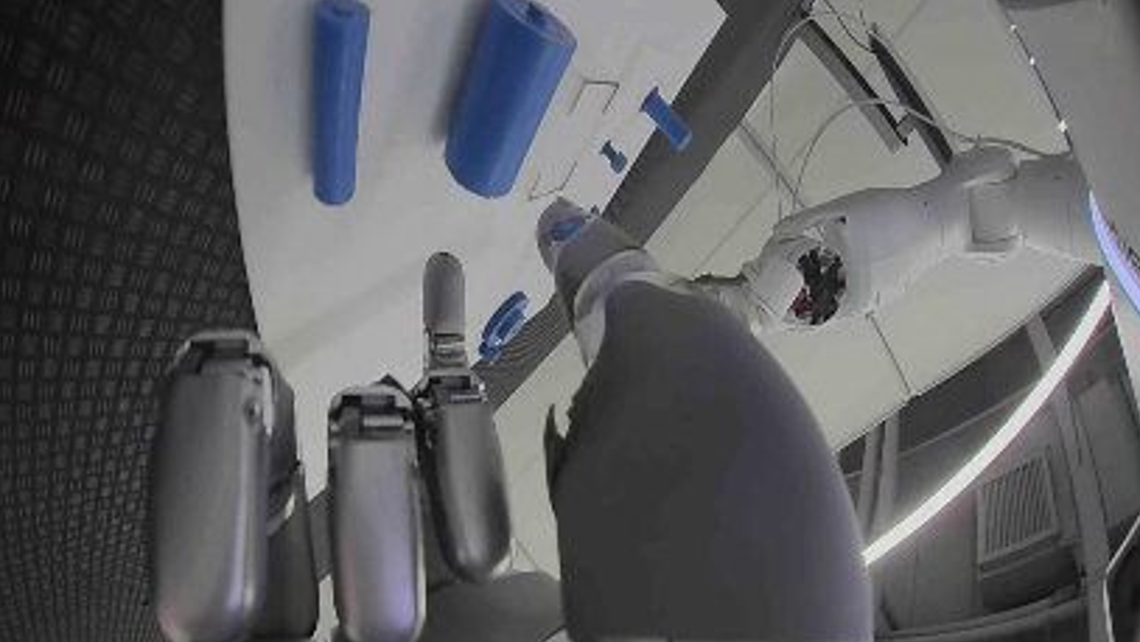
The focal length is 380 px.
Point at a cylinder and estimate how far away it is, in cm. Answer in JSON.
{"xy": [522, 51], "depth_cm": 10.7}
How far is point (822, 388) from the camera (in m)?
1.242
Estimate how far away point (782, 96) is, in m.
1.020
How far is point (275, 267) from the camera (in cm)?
12.3
